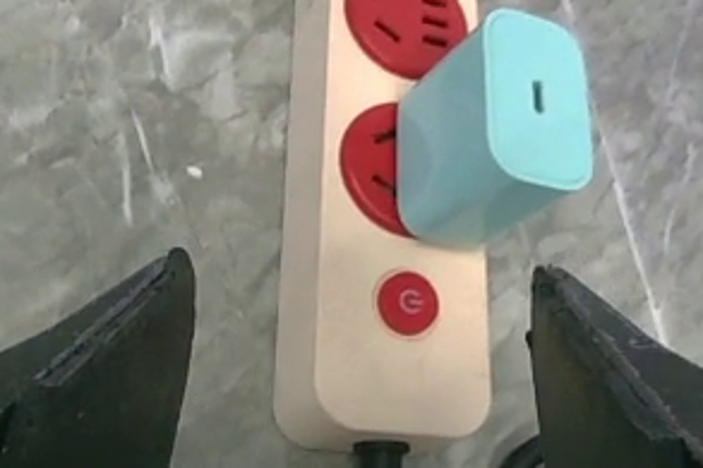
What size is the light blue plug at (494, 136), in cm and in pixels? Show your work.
Actual size ≈ 5.1 cm
Endpoints: (494, 13), (494, 236)
Size in pixels = 236 − 13 = 223 px
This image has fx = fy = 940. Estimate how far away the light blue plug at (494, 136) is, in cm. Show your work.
Depth = focal length × actual size ÷ size in pixels = 940 × 5.1 ÷ 223 = 21.5 cm
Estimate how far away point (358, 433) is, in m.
0.212
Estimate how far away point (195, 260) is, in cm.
23.7
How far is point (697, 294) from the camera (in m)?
0.306
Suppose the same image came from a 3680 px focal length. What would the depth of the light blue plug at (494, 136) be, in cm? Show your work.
Depth = focal length × actual size ÷ size in pixels = 3680 × 5.1 ÷ 223 = 84.2 cm
